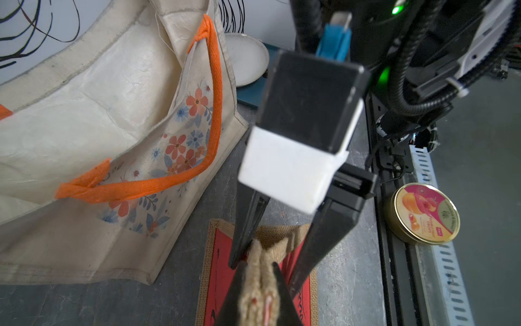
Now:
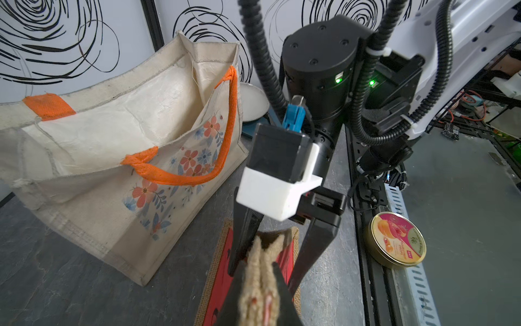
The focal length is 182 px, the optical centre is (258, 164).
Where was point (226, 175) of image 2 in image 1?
[225, 155]
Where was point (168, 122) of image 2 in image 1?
[142, 104]
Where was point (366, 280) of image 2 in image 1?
[385, 258]
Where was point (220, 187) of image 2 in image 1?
[219, 170]
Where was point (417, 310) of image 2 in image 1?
[443, 287]
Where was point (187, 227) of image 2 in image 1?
[188, 218]
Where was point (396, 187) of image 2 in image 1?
[424, 149]
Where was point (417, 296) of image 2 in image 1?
[443, 272]
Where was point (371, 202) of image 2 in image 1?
[393, 170]
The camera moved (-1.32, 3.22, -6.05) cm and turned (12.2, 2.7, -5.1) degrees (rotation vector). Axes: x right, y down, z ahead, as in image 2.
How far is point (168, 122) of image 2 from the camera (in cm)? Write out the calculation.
Match in image 1: (142, 104)
Lens distortion: small
Corrected for the turn = (142, 104) rotated by (-12.2, -2.7, 5.1) degrees = (140, 133)
Parallax in x = 140 - 168 = -28 px
Pixels from centre = 140 - 258 = -118 px
Depth = (focal length · move right - pixels from centre · move ahead) / parallax = (182 · (-1.32) - (-118) · (-6.05)) / (-28) = (-240.24 - 713.9) / (-28) = -954.14 / (-28) = 34.1 cm
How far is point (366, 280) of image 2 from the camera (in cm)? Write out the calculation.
Match in image 1: (385, 258)
Lens distortion: small, but non-square pixels can throw off triangulation
Depth ≈ 34.8 cm
